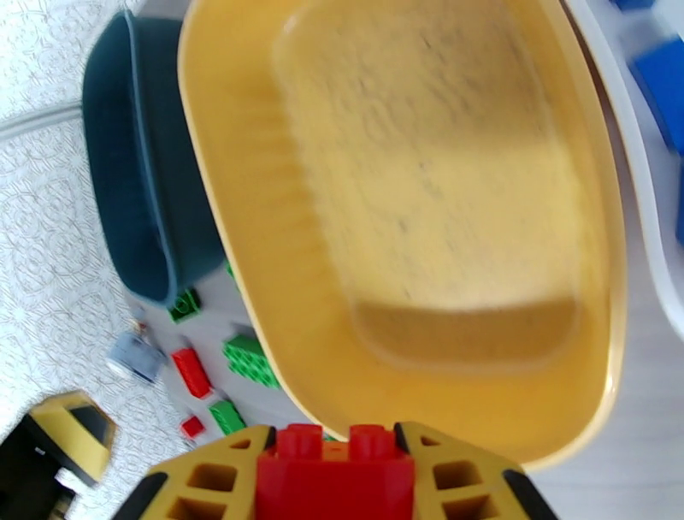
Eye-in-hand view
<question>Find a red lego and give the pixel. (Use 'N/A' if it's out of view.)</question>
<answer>(336, 497)</answer>
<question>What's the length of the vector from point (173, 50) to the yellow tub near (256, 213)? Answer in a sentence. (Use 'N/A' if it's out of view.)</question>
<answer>They're about 14.1 cm apart.</answer>
